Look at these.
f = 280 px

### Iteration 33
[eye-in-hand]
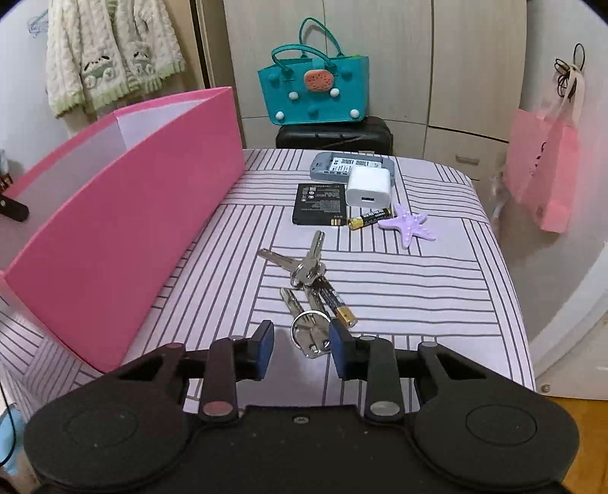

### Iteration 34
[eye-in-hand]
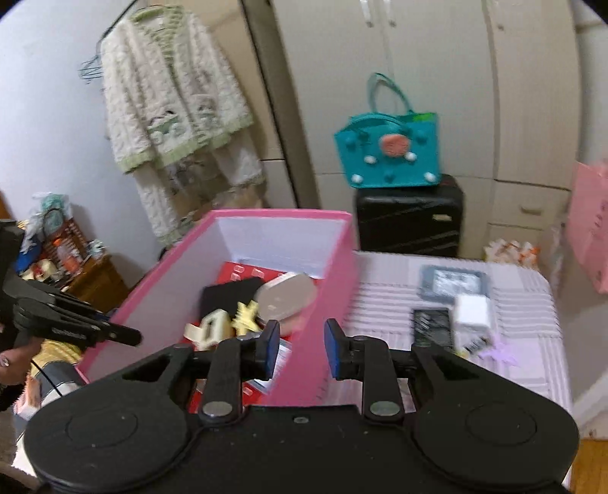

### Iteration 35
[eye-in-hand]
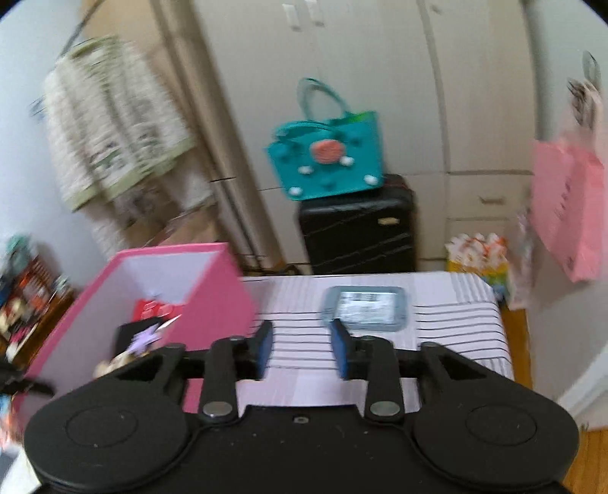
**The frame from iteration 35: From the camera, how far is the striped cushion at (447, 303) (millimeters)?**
291 mm

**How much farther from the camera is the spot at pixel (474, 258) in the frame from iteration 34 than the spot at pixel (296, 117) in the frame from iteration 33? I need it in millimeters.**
249 mm

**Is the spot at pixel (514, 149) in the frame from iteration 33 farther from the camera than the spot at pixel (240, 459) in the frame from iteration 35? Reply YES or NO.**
YES

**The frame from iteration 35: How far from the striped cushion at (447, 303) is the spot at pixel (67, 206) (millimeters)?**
1692 mm

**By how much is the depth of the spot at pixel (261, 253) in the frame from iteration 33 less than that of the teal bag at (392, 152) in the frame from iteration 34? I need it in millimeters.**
504 mm

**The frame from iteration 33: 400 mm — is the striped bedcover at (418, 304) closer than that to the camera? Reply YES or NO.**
YES

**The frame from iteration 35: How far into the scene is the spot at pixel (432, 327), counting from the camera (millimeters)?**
274 mm

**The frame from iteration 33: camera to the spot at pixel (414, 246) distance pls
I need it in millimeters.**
228 mm

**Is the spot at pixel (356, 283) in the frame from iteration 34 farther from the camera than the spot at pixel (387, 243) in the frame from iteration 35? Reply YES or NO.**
NO

